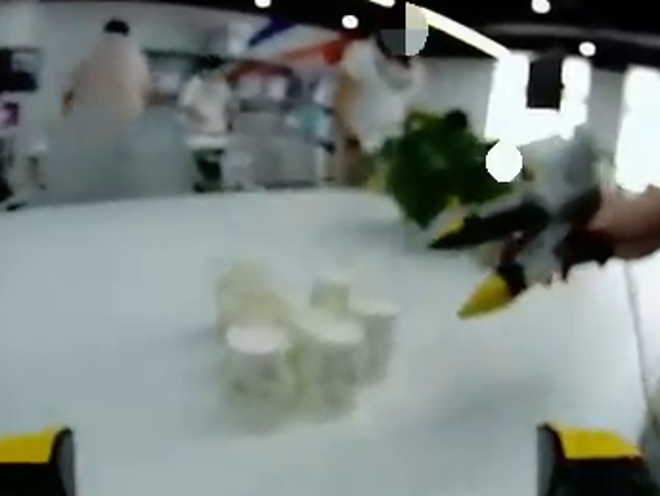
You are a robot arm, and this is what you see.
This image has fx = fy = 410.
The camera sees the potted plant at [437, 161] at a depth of 79.7 cm.
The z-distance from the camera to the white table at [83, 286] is 53.9 cm.
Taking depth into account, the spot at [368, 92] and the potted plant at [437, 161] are 97.5 cm apart.
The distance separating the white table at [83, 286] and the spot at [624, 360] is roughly 85.1 cm.
